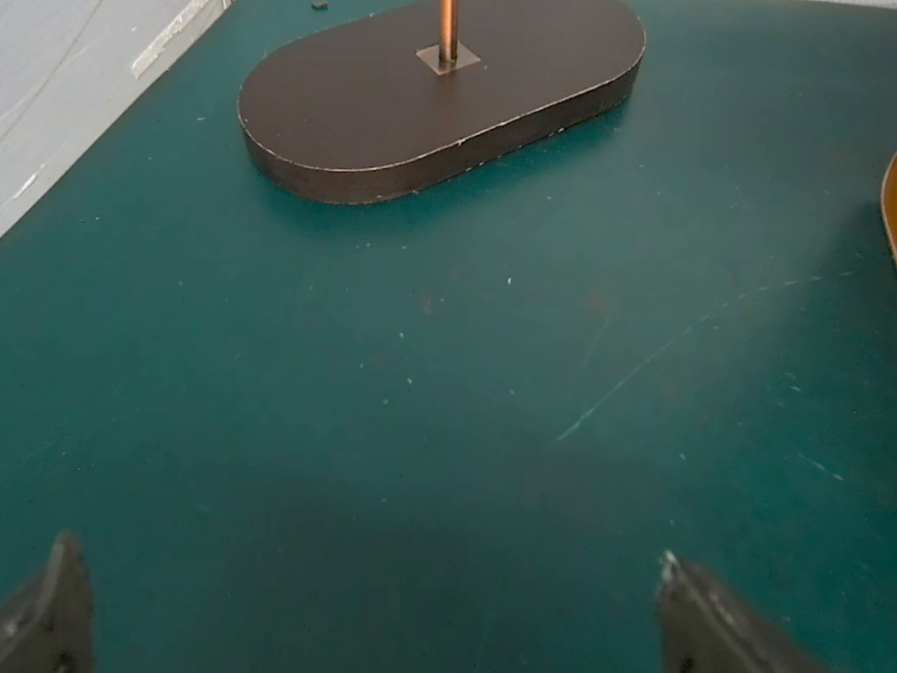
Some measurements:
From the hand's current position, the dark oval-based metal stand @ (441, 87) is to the right.
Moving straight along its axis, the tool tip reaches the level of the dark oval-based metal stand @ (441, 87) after 22.0cm.
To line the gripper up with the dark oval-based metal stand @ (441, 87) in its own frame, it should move 3.1cm right and 3.4cm up.
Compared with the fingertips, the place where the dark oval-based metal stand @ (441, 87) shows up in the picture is higher.
